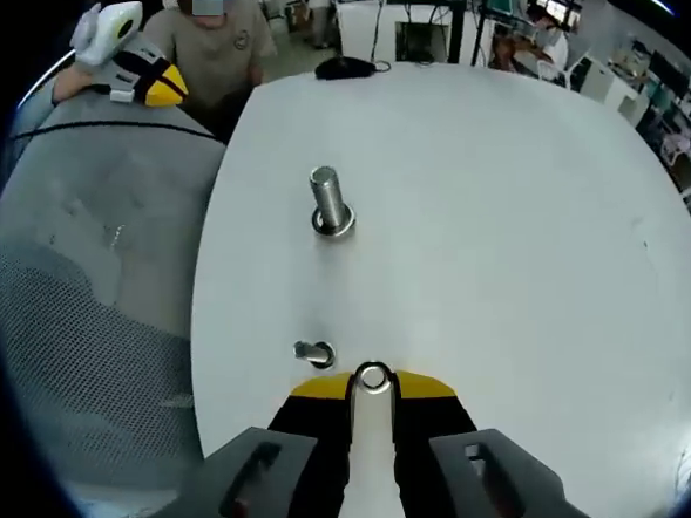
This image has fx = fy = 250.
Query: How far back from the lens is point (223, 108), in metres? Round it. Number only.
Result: 0.66
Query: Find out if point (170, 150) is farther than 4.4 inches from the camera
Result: Yes.
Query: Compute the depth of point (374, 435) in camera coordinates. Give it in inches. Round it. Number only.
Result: 6
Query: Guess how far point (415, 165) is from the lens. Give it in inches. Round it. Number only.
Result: 10
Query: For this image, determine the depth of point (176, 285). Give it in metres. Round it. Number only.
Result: 0.24
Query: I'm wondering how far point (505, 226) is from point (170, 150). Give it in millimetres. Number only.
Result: 400
